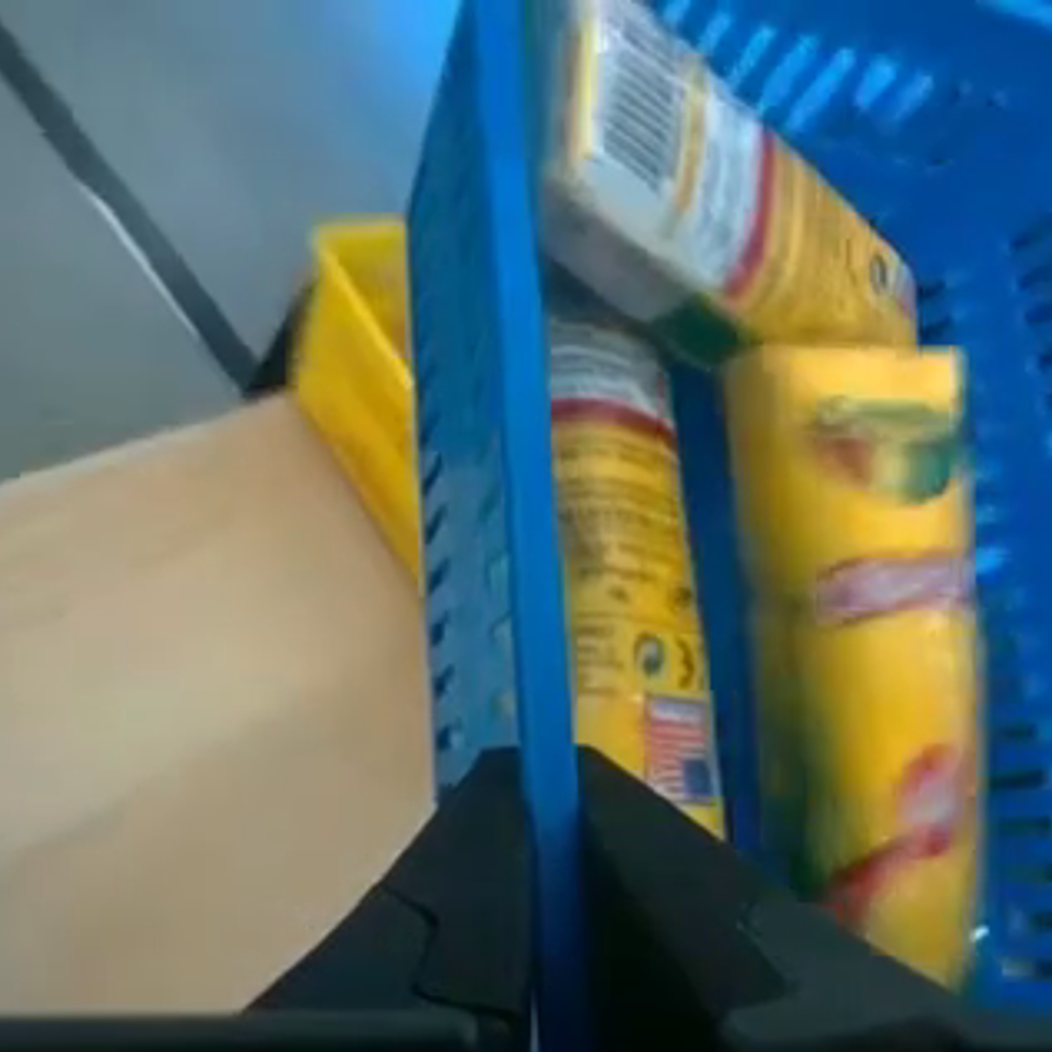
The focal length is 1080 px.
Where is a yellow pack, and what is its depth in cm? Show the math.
Position in the image: (837, 413)
Edge pixels: (754, 672), (976, 656)
Size in the image = √((976 − 754)² + (672 − 656)²) = 223 px
Actual size ≈ 2.9 cm
Depth = focal length × actual size / size in the image = 1080 × 2.9 / 223 = 14.0 cm
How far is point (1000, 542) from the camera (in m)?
0.179
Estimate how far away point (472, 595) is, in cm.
11.5
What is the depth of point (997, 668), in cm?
17.8
